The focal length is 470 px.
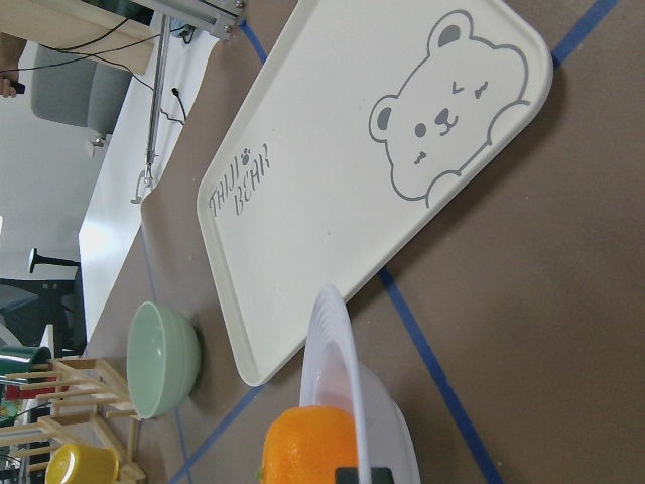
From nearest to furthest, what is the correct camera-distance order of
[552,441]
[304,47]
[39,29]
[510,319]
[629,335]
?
1. [629,335]
2. [552,441]
3. [510,319]
4. [304,47]
5. [39,29]

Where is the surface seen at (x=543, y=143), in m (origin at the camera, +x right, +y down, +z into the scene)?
(0.121, -0.053, 0.255)

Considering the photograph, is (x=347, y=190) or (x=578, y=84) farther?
(x=347, y=190)

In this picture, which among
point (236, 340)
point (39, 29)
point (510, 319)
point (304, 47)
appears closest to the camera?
point (510, 319)

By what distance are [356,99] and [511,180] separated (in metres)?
0.16

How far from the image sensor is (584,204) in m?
0.24

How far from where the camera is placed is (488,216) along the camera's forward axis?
27.8cm

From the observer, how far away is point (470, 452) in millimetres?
274

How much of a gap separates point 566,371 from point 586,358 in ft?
0.04

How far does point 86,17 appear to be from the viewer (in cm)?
93.3

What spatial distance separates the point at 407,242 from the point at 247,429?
0.28 m

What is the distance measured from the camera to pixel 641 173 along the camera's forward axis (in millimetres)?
218

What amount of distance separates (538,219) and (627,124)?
0.201 ft

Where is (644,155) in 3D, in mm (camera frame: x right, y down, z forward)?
(151, -40, 218)

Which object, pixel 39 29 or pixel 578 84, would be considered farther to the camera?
pixel 39 29

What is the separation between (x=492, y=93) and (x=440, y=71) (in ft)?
0.15

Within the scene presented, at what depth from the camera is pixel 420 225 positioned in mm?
313

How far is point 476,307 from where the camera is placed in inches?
11.02

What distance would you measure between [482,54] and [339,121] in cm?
13.7

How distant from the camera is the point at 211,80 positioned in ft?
2.05

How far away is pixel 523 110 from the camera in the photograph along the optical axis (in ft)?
0.86

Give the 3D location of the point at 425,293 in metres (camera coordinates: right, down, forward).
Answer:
(0.069, 0.036, 0.309)

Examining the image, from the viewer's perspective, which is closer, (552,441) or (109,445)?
(552,441)
